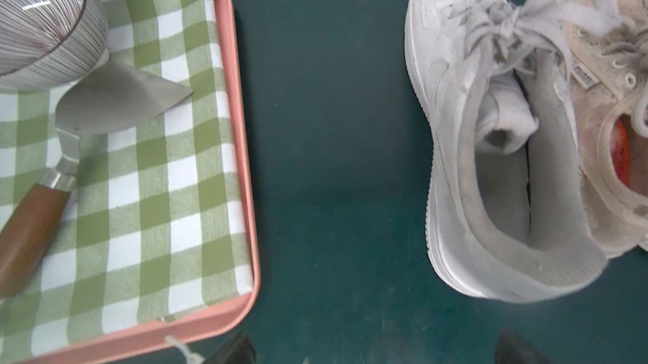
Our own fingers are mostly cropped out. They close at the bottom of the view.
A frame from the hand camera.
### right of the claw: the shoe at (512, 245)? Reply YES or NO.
YES

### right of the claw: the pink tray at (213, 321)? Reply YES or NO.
NO

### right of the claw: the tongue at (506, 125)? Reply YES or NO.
YES

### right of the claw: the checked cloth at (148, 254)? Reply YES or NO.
NO

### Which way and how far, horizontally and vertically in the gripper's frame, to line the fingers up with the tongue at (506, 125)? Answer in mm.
right: 79 millimetres and up: 45 millimetres

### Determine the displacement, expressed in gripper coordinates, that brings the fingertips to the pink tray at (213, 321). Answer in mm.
left: 115 millimetres, down: 92 millimetres and forward: 86 millimetres

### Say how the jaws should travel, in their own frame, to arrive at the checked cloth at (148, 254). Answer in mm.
left: 172 millimetres, down: 55 millimetres and forward: 114 millimetres

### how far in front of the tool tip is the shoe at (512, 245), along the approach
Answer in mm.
44 millimetres

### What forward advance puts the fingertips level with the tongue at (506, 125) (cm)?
9.8 centimetres

